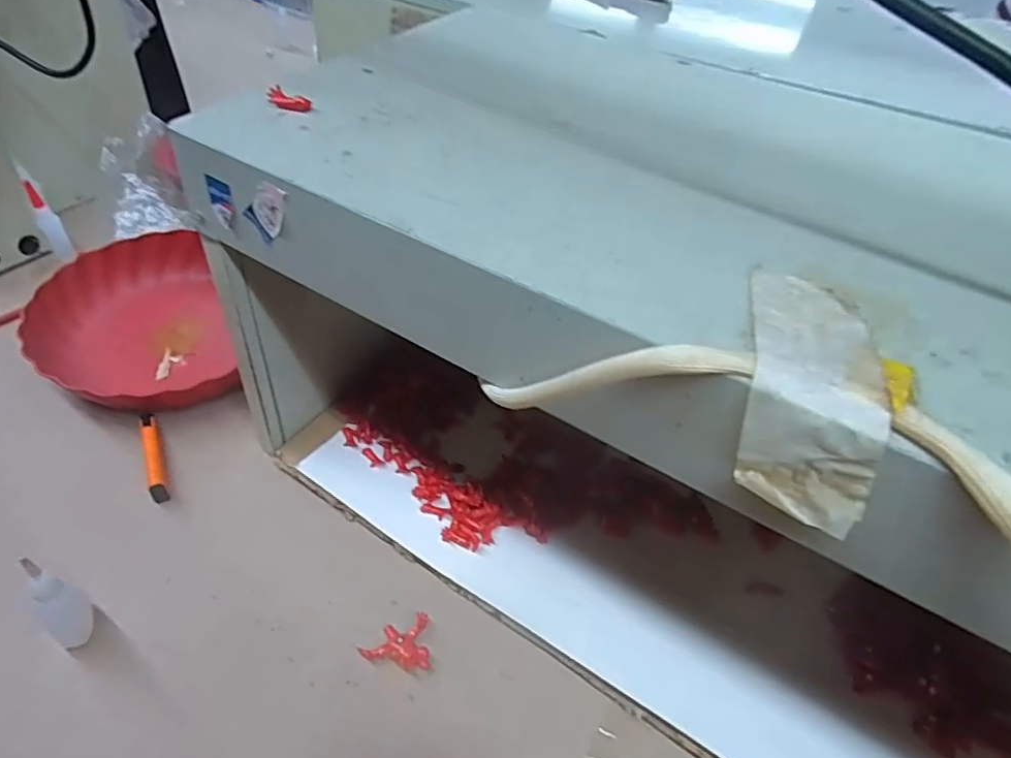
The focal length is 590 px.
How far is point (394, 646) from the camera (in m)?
0.401
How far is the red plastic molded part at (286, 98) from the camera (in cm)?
32.3
